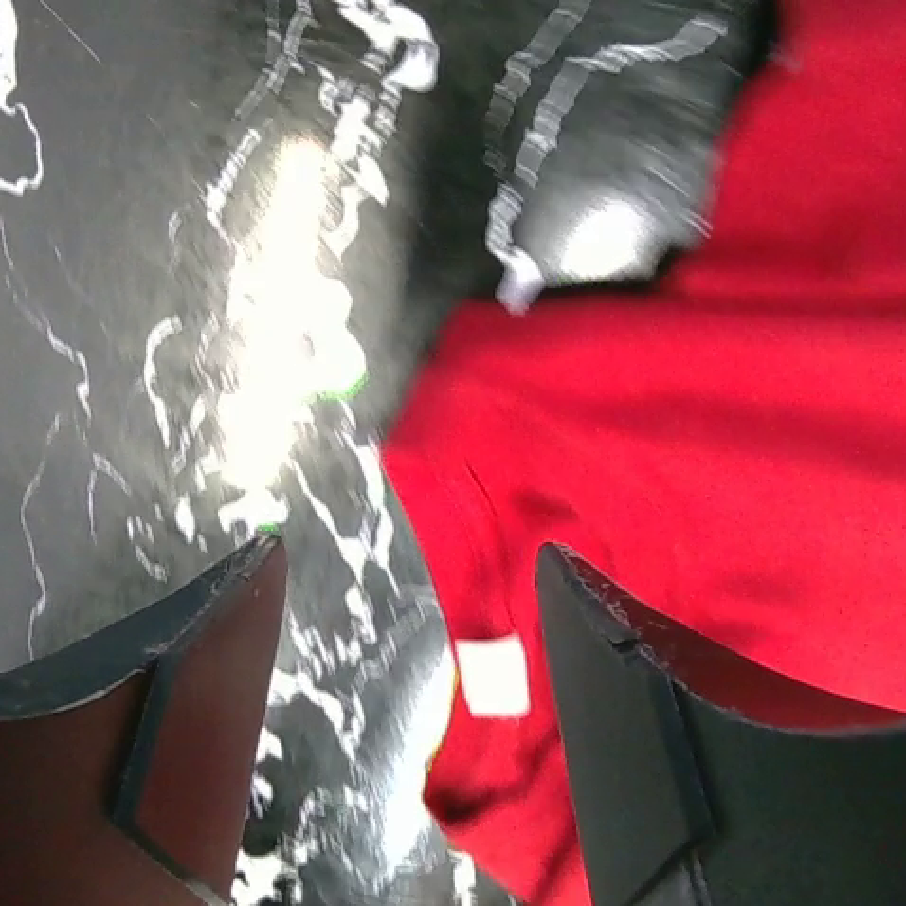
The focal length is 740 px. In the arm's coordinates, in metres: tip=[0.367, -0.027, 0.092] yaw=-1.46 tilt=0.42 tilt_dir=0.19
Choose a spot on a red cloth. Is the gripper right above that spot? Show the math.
Red cloth: pixel (778, 440)
Going straight down, the gripper lands at: (421, 425)
Offset right in the image: about 0.102 m
Offset up in the image: about -0.003 m
Image right, in the arm's axes = (cos(yaw), sin(yaw)) = (cos(-1.46), sin(-1.46)) = (0.111, -0.994)
Image up, in the arm's axes = (-sin(yaw), cos(yaw)) = (0.994, 0.111)
Move = offset right * image right + offset up * image up = 0.102 * (0.111, -0.994) + (-0.003) * (0.994, 0.111) = (0.008, -0.102) m
Target = tip + move = (0.367, -0.027) + (0.008, -0.102) = (0.375, -0.129) m
Length of the move = sqrt(0.008^2 + (-0.102)^2) = 0.102 m
Lined up (within 0.02 m)? 0.102 >= 0.02, so no
